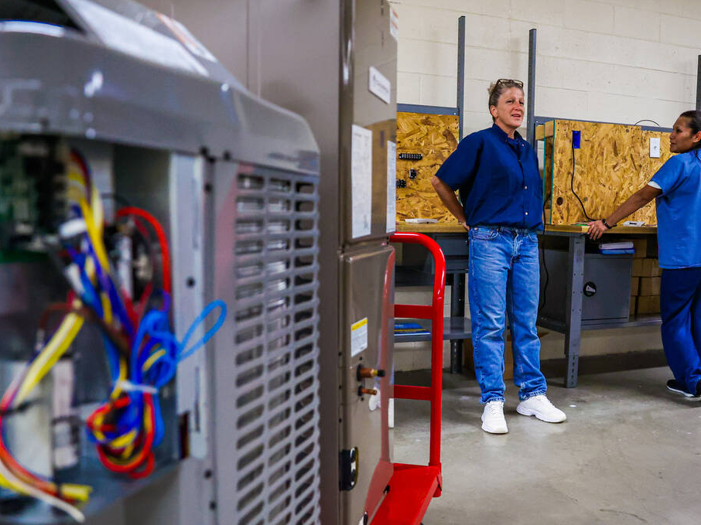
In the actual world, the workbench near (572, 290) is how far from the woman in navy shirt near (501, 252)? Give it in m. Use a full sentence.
The distance from the workbench near (572, 290) to the woman in navy shirt near (501, 252) is 0.9 m.
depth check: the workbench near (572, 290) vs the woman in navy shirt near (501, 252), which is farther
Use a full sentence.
Depth comparison of the workbench near (572, 290) and the woman in navy shirt near (501, 252): the farther is the workbench.
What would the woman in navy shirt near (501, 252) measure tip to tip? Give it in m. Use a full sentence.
The object referred to as the woman in navy shirt near (501, 252) is roughly 1.6 m long.
